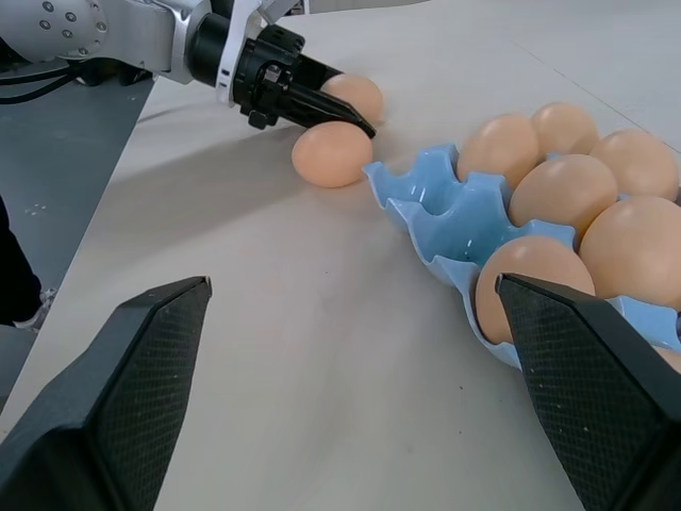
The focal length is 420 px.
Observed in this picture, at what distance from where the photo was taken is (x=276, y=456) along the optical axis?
0.153 m

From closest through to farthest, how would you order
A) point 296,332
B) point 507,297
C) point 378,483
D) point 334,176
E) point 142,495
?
point 142,495 → point 507,297 → point 378,483 → point 296,332 → point 334,176

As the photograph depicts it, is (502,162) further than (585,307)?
Yes

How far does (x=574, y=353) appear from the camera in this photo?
7.3 centimetres

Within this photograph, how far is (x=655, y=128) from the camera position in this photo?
313mm

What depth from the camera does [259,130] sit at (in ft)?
1.134

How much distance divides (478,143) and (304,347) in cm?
15.4

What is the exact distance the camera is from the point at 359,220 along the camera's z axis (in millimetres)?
253

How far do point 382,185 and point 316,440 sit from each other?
0.134 metres

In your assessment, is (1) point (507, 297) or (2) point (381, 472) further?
(2) point (381, 472)

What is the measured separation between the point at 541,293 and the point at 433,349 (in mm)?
102

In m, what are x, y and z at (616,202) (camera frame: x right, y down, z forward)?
(0.128, -0.024, 0.188)

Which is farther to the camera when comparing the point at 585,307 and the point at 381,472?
the point at 381,472

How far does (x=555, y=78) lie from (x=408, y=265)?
29.6 centimetres

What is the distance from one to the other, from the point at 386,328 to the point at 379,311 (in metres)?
0.010

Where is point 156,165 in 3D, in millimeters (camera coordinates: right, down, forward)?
(-133, -67, 314)

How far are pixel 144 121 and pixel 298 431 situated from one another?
1.063ft

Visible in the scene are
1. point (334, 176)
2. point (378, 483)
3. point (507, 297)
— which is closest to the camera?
point (507, 297)

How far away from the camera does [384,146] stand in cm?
32.2

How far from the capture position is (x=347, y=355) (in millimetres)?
183

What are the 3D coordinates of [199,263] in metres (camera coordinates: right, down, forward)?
(-0.075, 0.005, 0.234)

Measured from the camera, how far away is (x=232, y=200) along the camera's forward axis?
0.276 meters

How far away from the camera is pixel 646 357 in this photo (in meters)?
0.064
